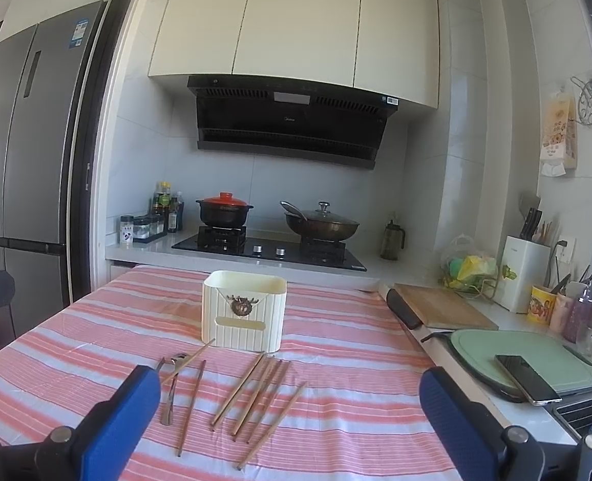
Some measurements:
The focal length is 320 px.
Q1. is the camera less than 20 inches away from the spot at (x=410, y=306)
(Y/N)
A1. N.

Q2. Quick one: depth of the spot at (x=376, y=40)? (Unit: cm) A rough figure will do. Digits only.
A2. 115

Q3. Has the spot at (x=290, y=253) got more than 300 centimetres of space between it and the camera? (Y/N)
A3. N.

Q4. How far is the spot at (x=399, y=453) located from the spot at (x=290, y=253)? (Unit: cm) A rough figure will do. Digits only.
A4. 102

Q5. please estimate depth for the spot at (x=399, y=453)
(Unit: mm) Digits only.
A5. 340

